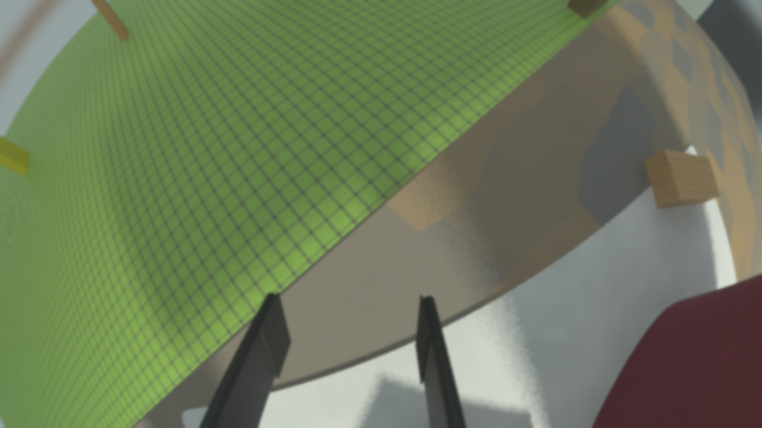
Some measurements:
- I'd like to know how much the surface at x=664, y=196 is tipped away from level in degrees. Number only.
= 90
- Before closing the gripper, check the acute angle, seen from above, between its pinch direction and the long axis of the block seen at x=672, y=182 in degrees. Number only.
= 4
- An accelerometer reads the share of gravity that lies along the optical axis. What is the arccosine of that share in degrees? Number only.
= 15
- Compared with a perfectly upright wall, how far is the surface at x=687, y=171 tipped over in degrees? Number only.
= 90
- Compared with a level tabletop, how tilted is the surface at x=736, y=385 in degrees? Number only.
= 82
